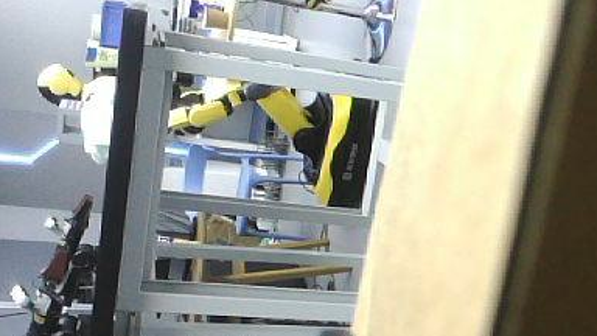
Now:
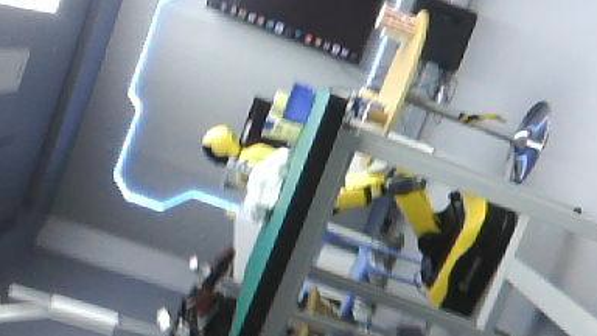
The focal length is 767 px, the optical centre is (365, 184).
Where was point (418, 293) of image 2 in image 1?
[307, 192]
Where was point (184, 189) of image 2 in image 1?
[47, 135]
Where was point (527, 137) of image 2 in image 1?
[377, 10]
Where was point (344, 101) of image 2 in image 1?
[143, 16]
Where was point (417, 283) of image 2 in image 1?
[304, 183]
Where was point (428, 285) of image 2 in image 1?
[313, 182]
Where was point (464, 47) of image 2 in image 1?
out of view
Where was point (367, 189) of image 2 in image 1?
[225, 99]
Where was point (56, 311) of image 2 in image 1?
out of view
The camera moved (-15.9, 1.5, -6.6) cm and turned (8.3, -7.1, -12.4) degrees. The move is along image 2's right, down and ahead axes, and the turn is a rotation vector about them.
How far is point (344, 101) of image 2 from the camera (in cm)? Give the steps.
Same point in image 1: (143, 16)
Lens distortion: small
Without the rotation = (143, 16) rotated by (-8.3, 7.1, 12.4) degrees = (274, 100)
Parallax in x = 274 - 344 = -70 px
Pixels from centre = 274 - 365 = -91 px
Depth = (focal length * move right - pixels from centre * move ahead) / parallax = (767 * (-15.9) - (-91) * (-6.6)) / (-70) = (-12195.3 - 600.6) / (-70) = -12795.9 / (-70) = 182.8 cm
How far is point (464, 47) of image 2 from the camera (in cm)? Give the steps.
Same point in image 1: out of view, so can't triangulate
Depth: about 624.8 cm
